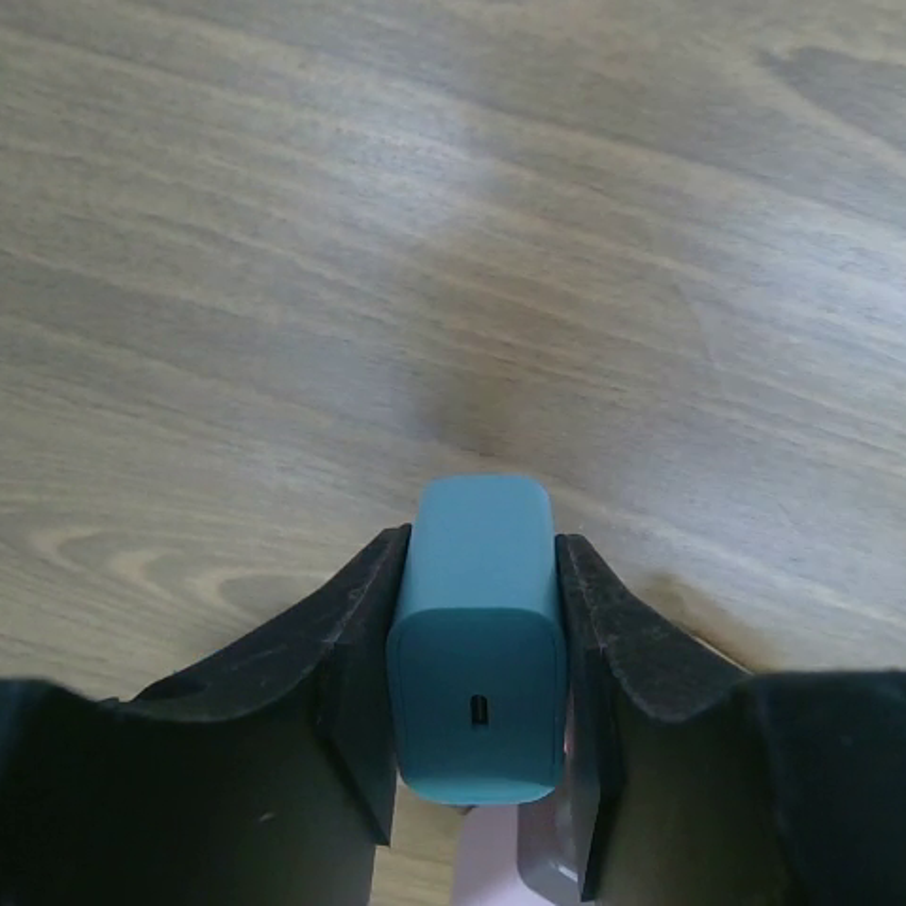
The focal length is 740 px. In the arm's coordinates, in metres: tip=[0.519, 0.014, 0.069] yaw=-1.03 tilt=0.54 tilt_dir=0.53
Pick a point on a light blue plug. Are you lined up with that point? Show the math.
Light blue plug: at (478, 659)
Spot straight below the gripper: (486, 543)
Gap right in the picture ~ 0.000 m
Gap up in the picture ~ -0.002 m
Picture right, in the arm's axes = (cos(yaw), sin(yaw)) = (cos(-1.03), sin(-1.03)) = (0.515, -0.857)
Picture up, in the arm's axes = (-sin(yaw), cos(yaw)) = (0.857, 0.515)
Move = gap right * picture right + gap up * picture up = 0.000 * (0.515, -0.857) + (-0.002) * (0.857, 0.515) = (-0.002, -0.001) m
Target = tip + move = (0.519, 0.014) + (-0.002, -0.001) = (0.517, 0.013) m
Distance to move = sqrt((-0.002)**2 + (-0.001)**2) = 0.002 m
Lined up (within 0.02 m)? 0.002 < 0.02, so yes
